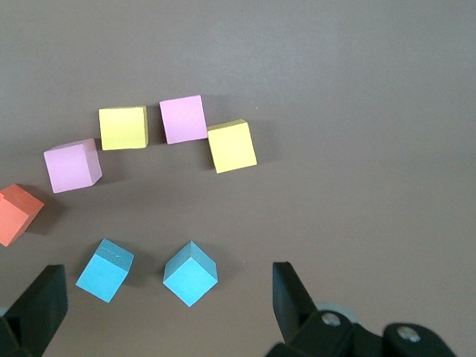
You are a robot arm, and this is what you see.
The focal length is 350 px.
[request] How far should I advance the hand so its fingertips are level with the yellow cube at (230, 138)?
[reply] 0.344 m
[request] What lateral offset do the fingertips have to make up to be aligned with the yellow cube at (230, 138)?
[reply] right by 0.068 m
[request] Tool tip moves 0.5 m along its heading. Still short of the pink block at (73, 163) afterwards? Yes or no?
[reply] no
[request] can u tell if the pink block at (73, 163) is left or right of gripper
[reply] left
